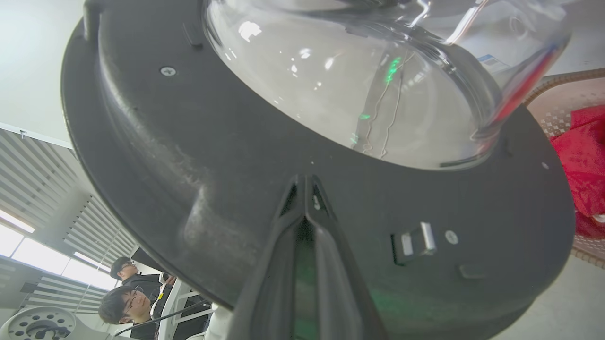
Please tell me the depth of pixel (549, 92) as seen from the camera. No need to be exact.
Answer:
353 mm or so.
